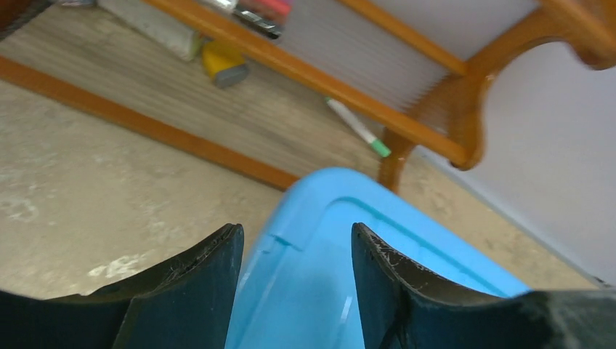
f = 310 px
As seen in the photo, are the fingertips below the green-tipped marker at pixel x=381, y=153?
Yes
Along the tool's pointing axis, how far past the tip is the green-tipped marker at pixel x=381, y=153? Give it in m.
Approximately 0.253m
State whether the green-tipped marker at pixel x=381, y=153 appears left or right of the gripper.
Right
